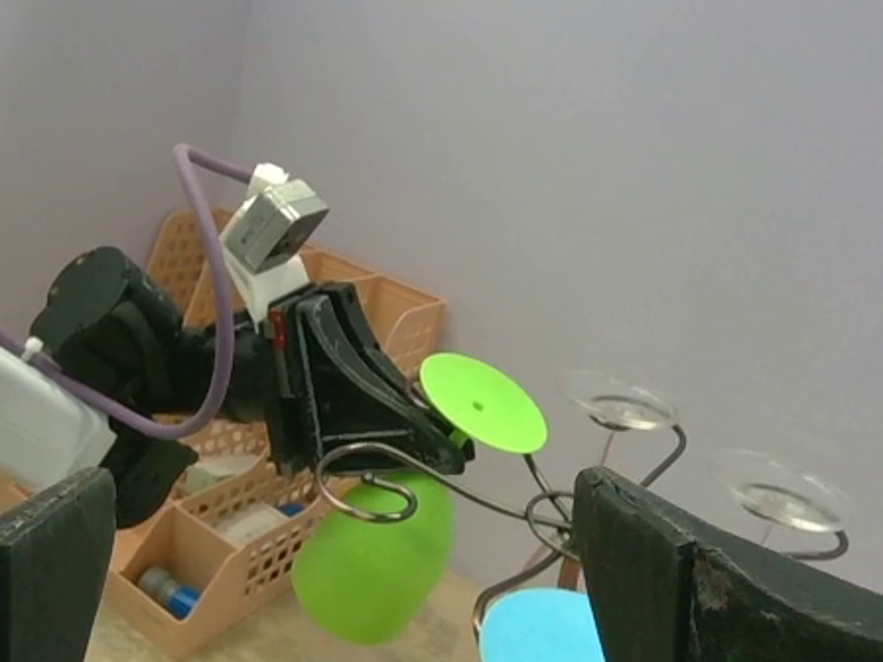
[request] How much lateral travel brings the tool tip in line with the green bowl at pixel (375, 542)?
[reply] right: 0.7 inches
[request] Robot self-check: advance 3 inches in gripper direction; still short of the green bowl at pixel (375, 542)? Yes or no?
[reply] yes
